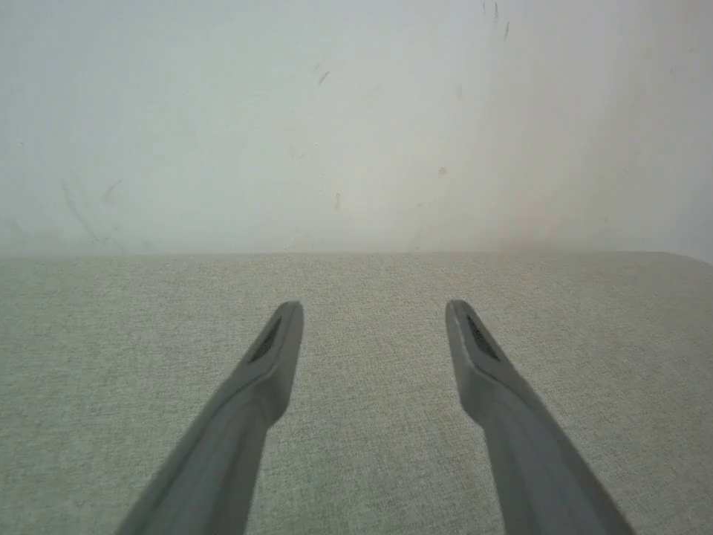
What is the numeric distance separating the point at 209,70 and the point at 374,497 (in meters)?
0.351

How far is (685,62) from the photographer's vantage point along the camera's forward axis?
41.1 cm

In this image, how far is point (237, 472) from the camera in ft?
0.214

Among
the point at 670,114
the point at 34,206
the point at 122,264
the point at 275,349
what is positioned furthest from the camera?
the point at 670,114

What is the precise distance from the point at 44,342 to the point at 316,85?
0.292m

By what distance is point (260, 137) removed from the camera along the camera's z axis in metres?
0.375

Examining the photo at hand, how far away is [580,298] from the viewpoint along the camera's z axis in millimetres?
280

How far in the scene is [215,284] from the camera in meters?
0.264

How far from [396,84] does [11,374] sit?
36.7 centimetres

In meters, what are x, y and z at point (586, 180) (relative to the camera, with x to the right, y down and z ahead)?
(0.330, -0.126, 0.496)

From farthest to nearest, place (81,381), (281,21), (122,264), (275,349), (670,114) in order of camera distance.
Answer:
(670,114), (281,21), (122,264), (81,381), (275,349)

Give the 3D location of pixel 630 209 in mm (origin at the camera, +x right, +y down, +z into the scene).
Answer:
(441, -94, 551)

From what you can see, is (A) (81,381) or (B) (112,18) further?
(B) (112,18)

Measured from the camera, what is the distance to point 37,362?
19.8 centimetres

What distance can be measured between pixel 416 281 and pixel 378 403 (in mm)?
116

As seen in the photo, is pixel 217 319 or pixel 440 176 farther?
pixel 440 176

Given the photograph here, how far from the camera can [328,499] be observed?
0.495 feet

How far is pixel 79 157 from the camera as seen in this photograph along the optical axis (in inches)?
13.90

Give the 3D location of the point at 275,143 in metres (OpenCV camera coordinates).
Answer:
(-0.083, -0.127, 0.381)

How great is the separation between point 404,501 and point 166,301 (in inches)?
7.25

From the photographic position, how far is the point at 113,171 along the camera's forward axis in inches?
14.42

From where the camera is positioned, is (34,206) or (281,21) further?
(34,206)

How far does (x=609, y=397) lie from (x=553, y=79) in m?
0.362
